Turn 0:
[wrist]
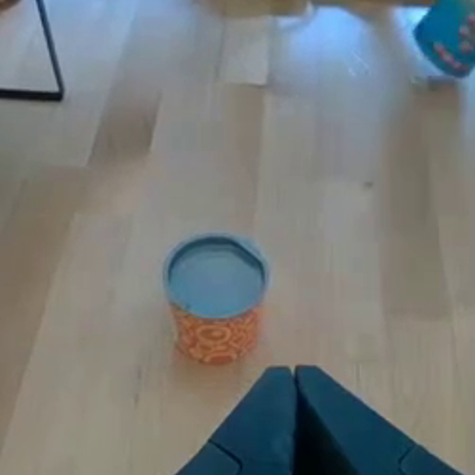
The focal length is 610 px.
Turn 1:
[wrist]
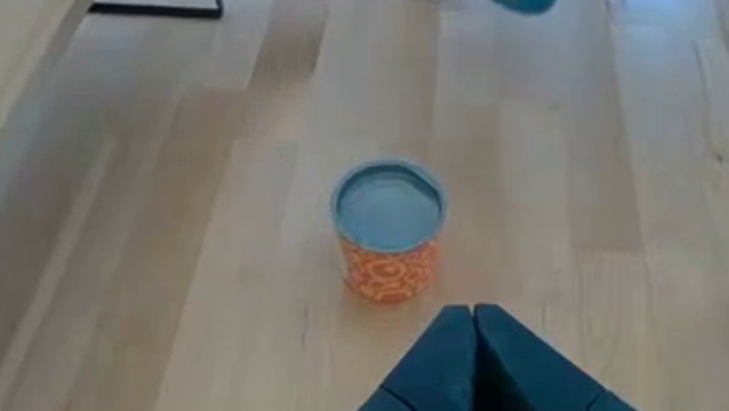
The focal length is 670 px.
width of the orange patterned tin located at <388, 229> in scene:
6cm.
